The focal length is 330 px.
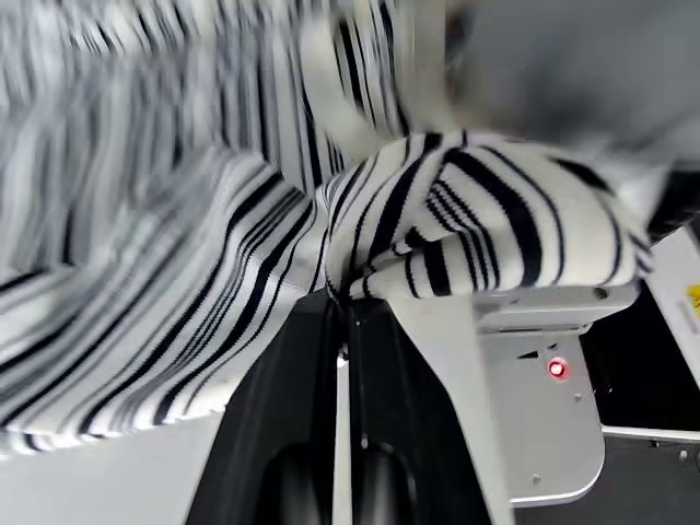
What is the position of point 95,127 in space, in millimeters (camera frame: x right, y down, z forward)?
(-148, -88, 190)

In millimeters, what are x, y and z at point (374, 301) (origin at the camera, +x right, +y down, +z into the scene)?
(5, 5, 78)

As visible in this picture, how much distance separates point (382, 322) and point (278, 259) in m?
0.066

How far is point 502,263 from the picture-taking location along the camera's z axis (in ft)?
0.261

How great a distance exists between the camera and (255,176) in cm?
15.2

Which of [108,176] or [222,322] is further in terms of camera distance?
[108,176]

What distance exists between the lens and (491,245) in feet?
0.264

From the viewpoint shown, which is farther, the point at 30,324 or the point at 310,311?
the point at 30,324

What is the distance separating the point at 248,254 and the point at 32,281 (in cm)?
9.6

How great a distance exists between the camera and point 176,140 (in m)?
0.167

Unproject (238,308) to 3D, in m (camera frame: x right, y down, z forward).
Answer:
(-0.043, 0.010, 0.123)

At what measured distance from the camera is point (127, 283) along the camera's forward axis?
136 millimetres

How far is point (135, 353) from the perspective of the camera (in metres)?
0.130

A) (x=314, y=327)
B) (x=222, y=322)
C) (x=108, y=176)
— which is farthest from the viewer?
(x=108, y=176)

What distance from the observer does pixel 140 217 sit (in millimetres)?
152

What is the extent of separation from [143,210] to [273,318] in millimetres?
92

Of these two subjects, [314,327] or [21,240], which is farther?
[21,240]

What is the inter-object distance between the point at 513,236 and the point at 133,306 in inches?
5.46

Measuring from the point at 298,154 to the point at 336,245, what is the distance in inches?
3.32

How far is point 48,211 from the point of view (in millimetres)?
160

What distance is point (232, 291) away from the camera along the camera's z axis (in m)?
0.125

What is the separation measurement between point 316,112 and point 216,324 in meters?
0.117

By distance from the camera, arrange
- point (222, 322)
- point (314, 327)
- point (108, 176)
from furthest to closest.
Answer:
point (108, 176) → point (222, 322) → point (314, 327)
